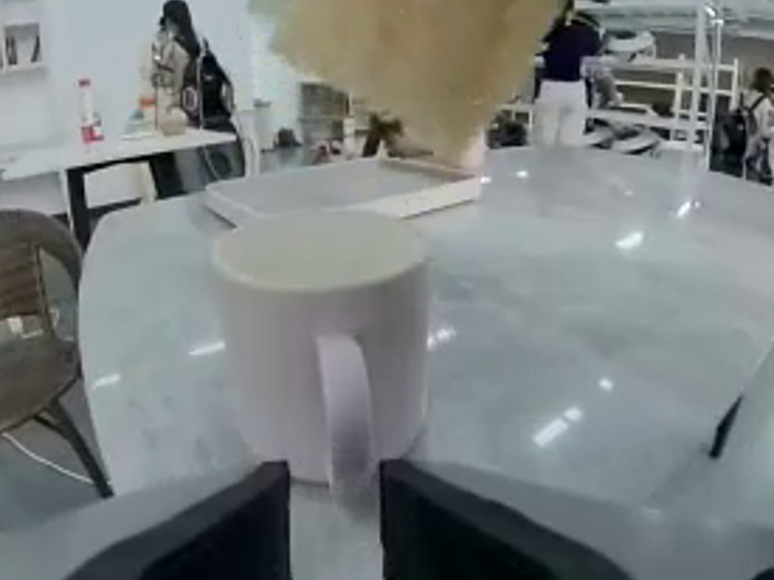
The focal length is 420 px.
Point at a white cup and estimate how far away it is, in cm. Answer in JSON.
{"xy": [316, 330], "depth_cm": 13.3}
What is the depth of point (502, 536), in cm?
6.2
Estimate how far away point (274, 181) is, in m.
0.620
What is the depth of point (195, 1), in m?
3.006
